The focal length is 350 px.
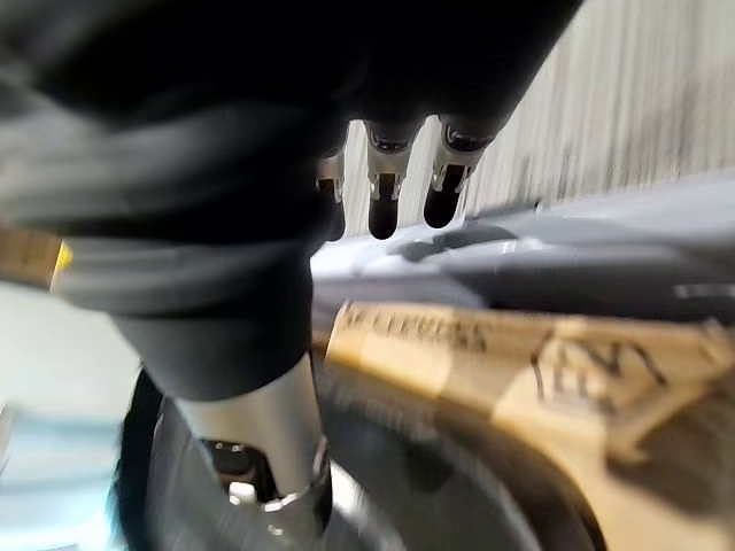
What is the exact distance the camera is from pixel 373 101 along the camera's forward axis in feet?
0.232

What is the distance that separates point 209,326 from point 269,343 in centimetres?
1.3

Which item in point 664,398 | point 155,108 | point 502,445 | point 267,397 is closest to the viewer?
point 155,108

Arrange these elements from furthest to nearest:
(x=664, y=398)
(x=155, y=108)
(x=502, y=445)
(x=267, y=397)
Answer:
(x=502, y=445), (x=664, y=398), (x=267, y=397), (x=155, y=108)

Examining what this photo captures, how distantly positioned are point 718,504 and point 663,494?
0.50 inches

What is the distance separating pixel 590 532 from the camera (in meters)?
0.105

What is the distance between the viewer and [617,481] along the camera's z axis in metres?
0.105

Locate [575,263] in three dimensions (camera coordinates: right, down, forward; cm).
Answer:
(10.4, -1.3, 16.6)

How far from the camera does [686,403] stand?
0.333ft

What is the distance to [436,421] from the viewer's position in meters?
0.155

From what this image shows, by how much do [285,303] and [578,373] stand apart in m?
0.109

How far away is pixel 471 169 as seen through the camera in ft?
0.451

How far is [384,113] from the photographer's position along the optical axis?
0.076 m

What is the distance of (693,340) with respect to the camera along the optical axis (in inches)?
4.40

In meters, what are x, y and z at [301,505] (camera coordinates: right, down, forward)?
(-0.015, 0.056, 0.091)

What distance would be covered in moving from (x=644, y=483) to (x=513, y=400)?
0.149 feet

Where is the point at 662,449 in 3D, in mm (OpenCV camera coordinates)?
(88, 46, 100)

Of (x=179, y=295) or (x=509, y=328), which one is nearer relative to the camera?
(x=179, y=295)

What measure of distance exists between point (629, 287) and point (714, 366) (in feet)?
0.201

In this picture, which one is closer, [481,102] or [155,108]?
[155,108]

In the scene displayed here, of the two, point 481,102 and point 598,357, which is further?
point 598,357

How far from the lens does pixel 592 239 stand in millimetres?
160

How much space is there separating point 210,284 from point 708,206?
0.183 meters
